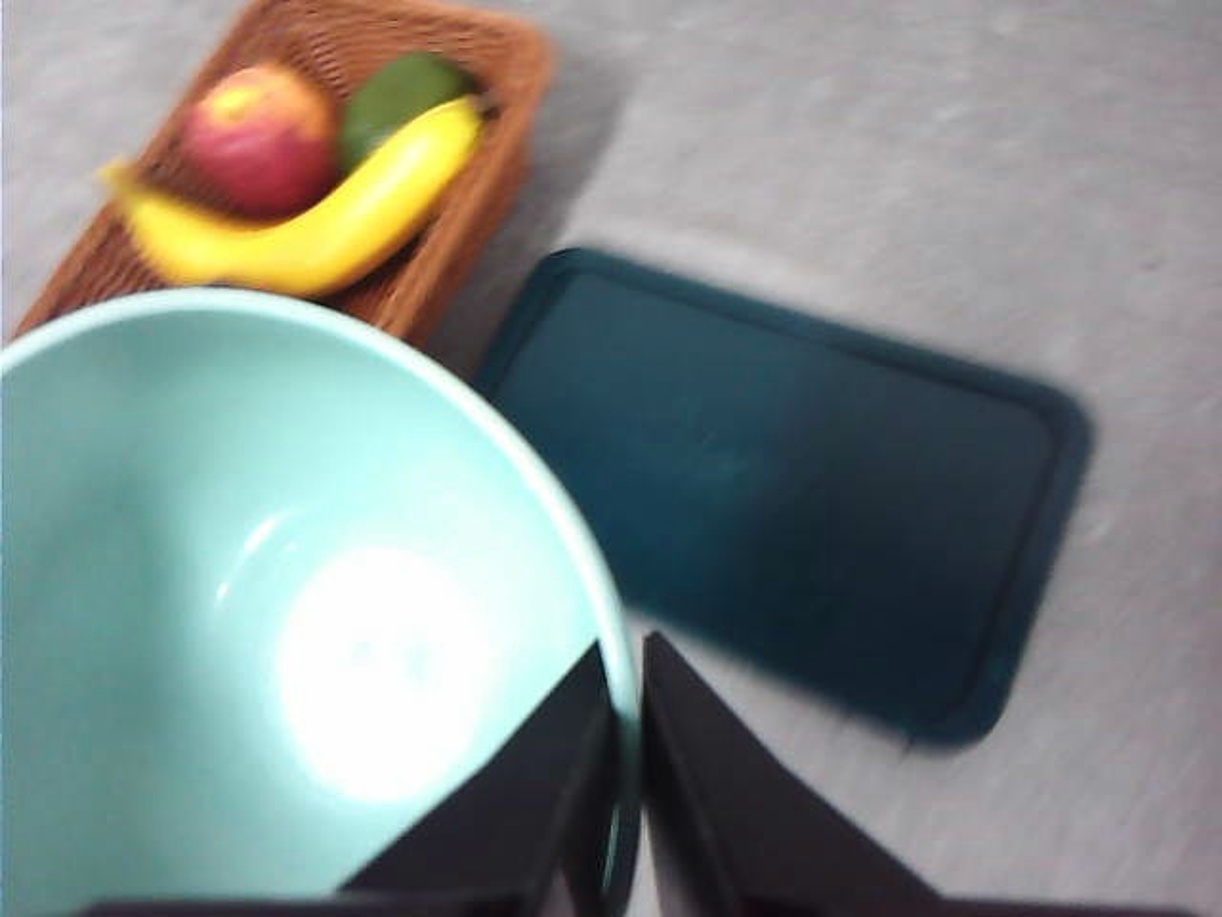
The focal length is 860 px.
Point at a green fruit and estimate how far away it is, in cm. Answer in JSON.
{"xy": [403, 96], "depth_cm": 40.7}
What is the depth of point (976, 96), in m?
0.43
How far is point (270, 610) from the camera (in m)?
0.17
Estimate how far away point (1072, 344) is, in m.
0.37
